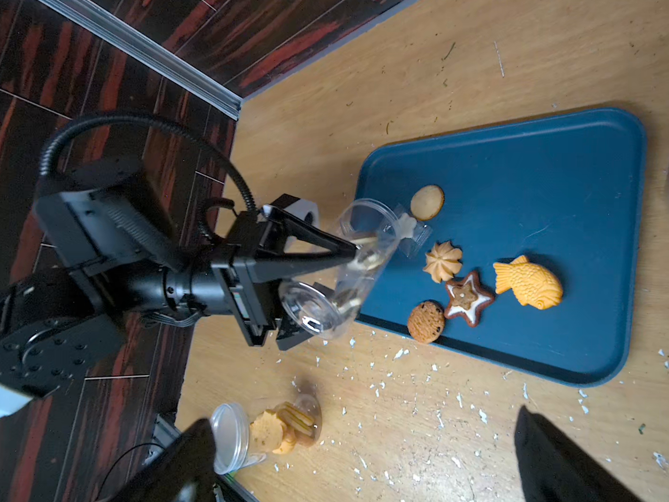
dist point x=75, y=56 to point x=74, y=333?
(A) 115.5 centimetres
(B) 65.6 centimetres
(B) 65.6 centimetres
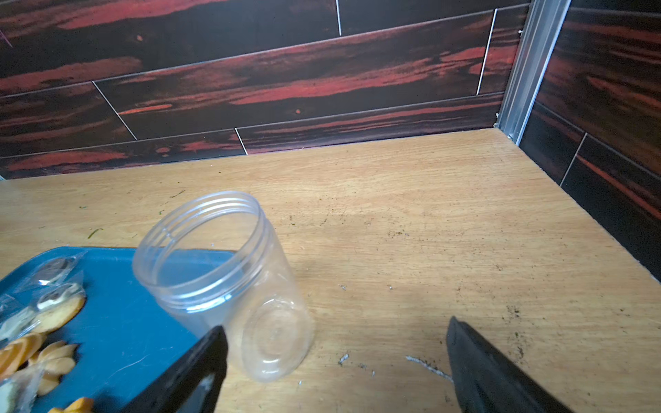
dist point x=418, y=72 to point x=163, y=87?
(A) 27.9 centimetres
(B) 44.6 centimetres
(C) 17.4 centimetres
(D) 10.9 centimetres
(B) 44.6 centimetres
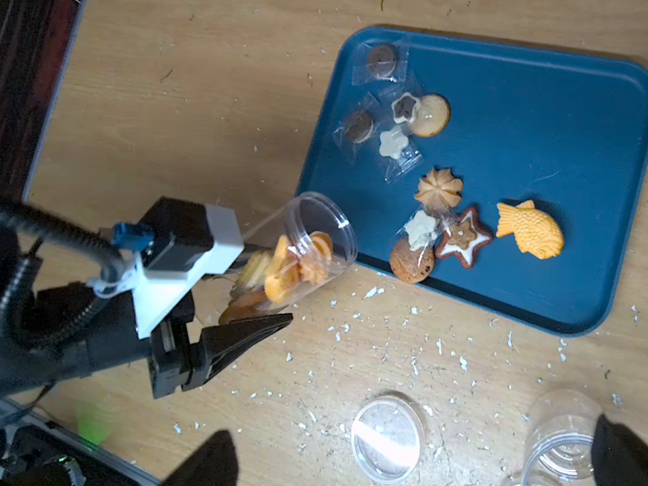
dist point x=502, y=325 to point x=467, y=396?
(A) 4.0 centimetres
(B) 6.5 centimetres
(B) 6.5 centimetres
